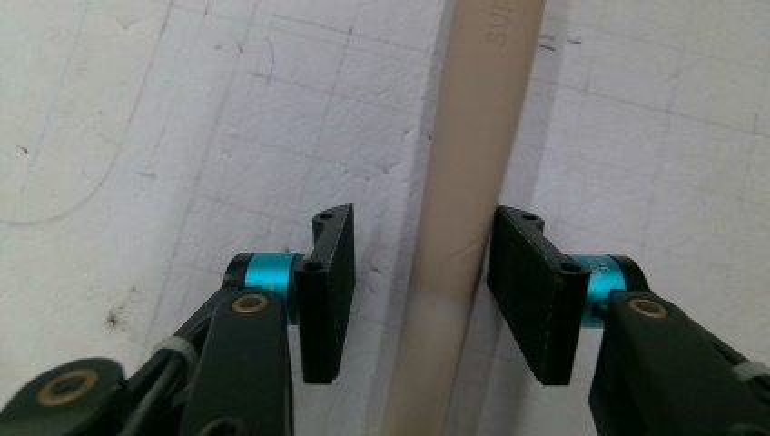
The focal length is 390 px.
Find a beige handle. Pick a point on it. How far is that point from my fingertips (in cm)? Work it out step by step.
Where the fingertips would meet: at (421, 240), depth: about 11.2 cm
Beige handle: at (496, 24), depth: about 9.1 cm
Forward = object depth - fingertip depth = 9.1 - 11.2 = -2.1 cm
Right of the fingertips: about 1.6 cm
Down from the fingertips: about -5.2 cm
Distance = sqrt(forward^2 + right^2 + down^2) = sqrt((-2.1)^2 + 1.6^2 + (-5.2)^2) = 5.8 cm
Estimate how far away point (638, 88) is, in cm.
11.3
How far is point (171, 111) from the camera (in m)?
0.116
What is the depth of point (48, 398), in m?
0.046
